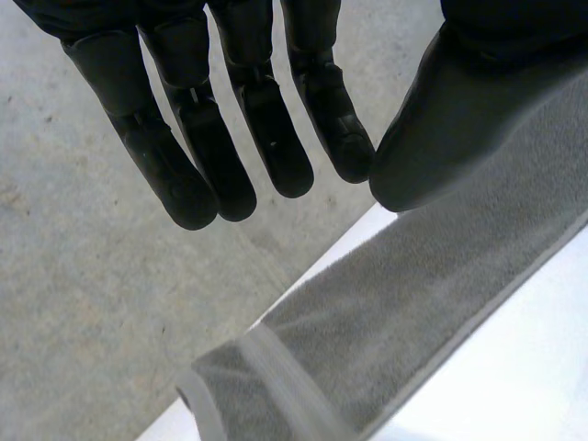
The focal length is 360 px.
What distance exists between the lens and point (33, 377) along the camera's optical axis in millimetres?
510

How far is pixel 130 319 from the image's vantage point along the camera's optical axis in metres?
0.578

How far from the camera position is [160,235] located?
624 mm

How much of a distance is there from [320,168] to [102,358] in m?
0.542

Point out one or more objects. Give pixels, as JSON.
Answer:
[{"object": "towel", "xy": [413, 304]}]

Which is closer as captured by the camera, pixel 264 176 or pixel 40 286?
pixel 40 286

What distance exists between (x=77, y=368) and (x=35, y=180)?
0.976 feet

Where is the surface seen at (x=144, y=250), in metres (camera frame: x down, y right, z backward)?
(0.045, -0.254, -0.608)

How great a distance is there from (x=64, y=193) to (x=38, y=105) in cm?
15.3

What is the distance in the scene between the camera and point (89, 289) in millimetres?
561

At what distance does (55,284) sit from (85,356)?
0.119 m

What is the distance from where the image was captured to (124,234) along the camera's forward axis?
59.9cm

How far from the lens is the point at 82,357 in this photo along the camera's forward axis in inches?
21.22

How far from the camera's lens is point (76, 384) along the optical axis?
1.737ft

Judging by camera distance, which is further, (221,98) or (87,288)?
(221,98)

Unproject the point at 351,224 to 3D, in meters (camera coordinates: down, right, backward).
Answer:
(0.002, 0.125, -0.803)

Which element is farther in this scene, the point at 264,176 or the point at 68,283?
the point at 264,176

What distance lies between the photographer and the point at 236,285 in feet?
2.181
